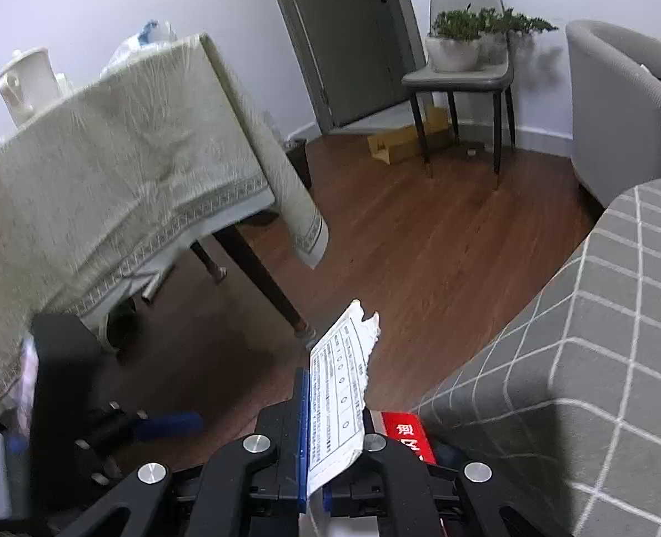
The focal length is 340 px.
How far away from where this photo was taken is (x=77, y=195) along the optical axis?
32.8 centimetres

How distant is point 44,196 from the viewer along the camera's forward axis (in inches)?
11.66

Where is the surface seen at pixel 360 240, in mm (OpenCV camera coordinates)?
(100, -95, 1145)

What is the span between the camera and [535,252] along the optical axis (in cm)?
88.5

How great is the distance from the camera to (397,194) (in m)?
1.314

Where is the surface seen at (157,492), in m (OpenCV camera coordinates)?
(-0.038, 0.049, 0.056)

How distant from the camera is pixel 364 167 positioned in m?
1.598

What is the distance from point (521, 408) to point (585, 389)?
0.047m

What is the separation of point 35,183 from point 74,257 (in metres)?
0.111

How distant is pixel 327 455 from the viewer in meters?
0.075

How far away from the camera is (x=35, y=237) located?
30.1 cm

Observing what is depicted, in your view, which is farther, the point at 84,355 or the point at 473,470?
the point at 84,355

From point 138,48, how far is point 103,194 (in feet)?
1.102

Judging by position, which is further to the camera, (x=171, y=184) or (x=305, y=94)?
(x=305, y=94)

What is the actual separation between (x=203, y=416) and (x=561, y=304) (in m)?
0.821

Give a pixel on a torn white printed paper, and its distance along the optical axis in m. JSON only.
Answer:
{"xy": [340, 385], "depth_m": 0.091}

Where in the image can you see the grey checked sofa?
(648, 357)

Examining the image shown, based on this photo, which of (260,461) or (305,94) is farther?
(305,94)

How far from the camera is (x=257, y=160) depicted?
49.5 centimetres
